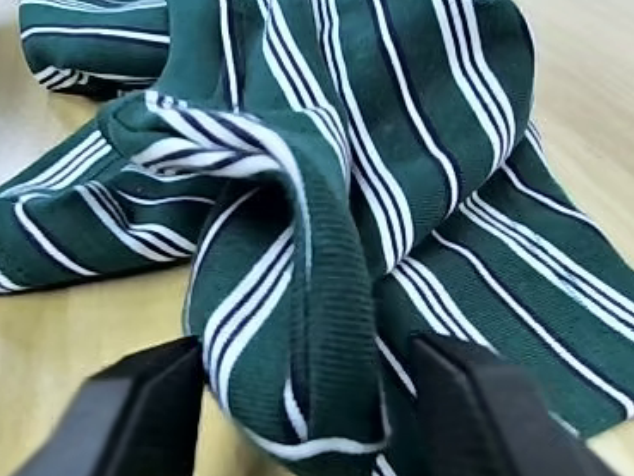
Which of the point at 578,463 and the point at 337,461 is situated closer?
the point at 578,463

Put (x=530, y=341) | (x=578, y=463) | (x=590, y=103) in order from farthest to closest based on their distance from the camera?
(x=590, y=103) → (x=530, y=341) → (x=578, y=463)

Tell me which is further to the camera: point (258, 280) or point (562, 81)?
point (562, 81)

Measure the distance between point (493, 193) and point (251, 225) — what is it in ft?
0.264

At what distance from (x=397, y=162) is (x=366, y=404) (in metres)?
0.072

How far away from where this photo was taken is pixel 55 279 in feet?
0.482

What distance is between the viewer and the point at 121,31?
0.210 metres

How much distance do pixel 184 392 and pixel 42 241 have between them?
3.31 inches

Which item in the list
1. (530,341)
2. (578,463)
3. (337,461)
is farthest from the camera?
(530,341)

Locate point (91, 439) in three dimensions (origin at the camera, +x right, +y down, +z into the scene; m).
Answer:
(-0.028, 0.025, 0.064)

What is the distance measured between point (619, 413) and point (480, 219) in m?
0.062

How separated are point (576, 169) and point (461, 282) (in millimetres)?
79

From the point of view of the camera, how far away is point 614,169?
7.20 inches

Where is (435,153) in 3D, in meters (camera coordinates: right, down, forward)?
(0.031, -0.022, 0.140)

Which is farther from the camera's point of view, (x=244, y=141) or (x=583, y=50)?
(x=583, y=50)

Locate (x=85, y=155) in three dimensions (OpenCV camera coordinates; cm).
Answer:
(-7.2, -2.5, 16.7)

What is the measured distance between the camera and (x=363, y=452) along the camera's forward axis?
8.5 cm

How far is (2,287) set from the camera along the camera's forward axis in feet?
0.480

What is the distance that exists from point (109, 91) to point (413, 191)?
15.3 centimetres

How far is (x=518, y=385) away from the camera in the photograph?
0.072 metres

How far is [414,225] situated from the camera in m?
0.134

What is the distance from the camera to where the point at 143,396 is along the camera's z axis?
0.236 ft

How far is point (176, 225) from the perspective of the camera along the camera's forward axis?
0.480 feet
